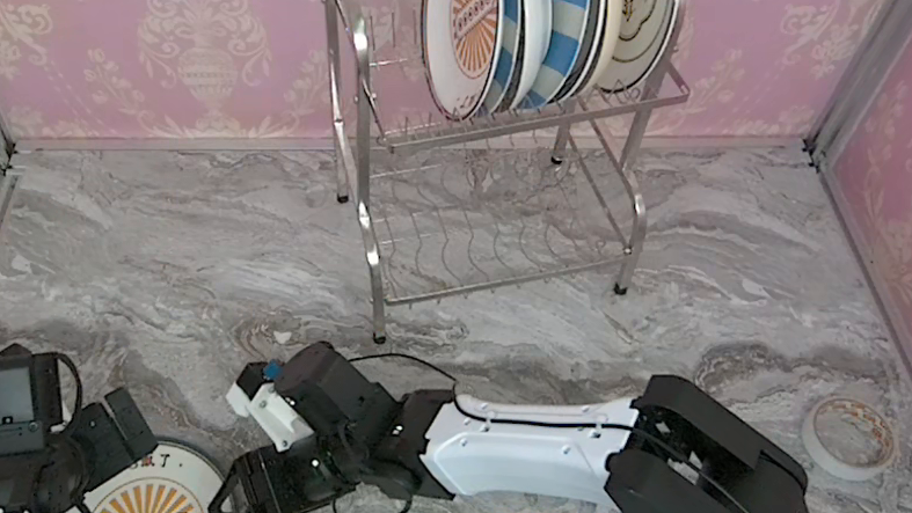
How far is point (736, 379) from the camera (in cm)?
100.3
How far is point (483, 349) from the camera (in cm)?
102.5
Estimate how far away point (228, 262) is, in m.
1.106
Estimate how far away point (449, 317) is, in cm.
105.0
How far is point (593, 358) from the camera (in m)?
1.019
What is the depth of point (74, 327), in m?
1.046
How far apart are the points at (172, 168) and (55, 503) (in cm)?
66.9
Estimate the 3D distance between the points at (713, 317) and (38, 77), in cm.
94.3
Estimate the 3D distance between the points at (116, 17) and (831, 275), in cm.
97.4
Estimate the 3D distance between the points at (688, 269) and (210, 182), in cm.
64.8
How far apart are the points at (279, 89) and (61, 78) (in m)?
0.301
